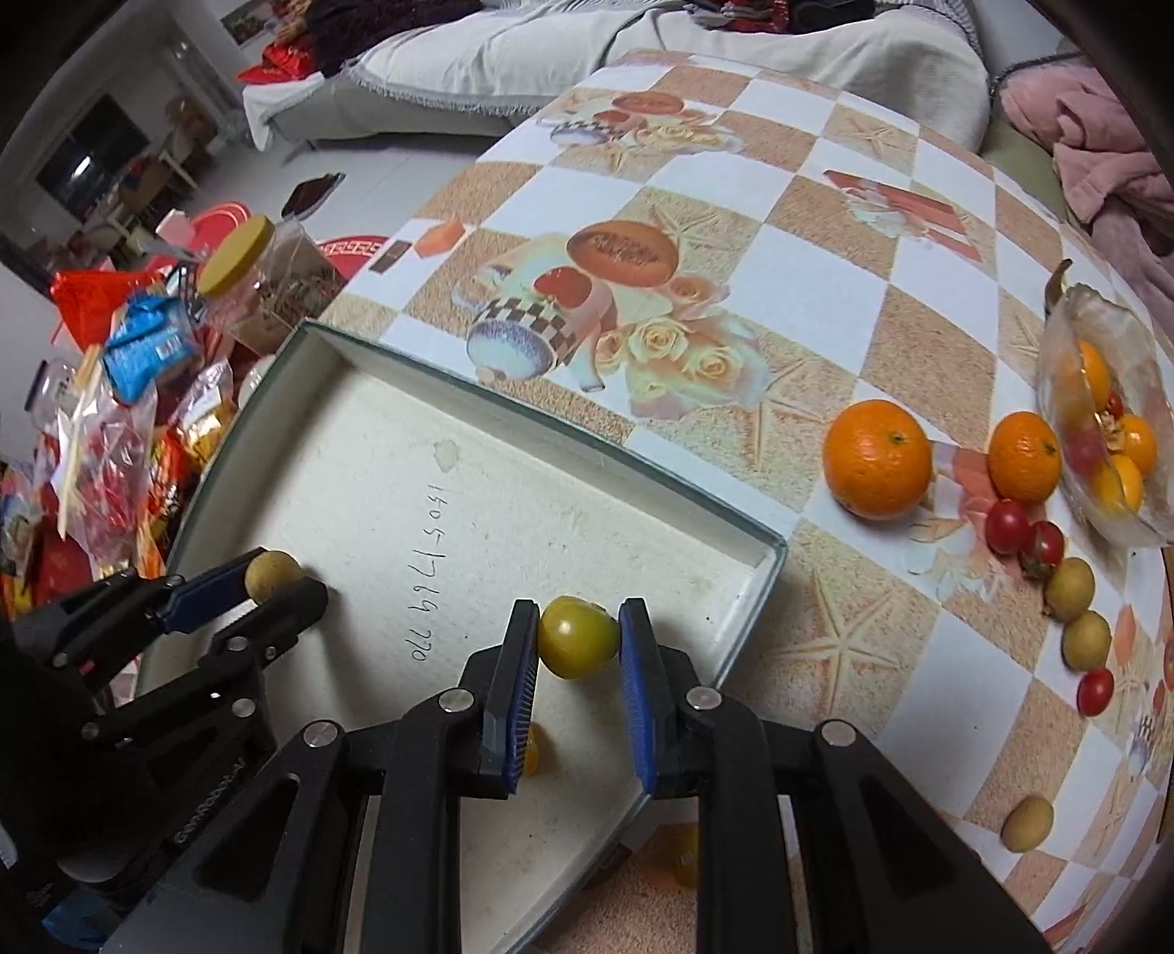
How wide is the yellow-green tomato at <577, 630> from the gripper's point of view?

2.2 cm wide.

Please tell me whether the yellow-green tomato at <577, 630> or the tray is farther from the camera.

The tray, by depth.

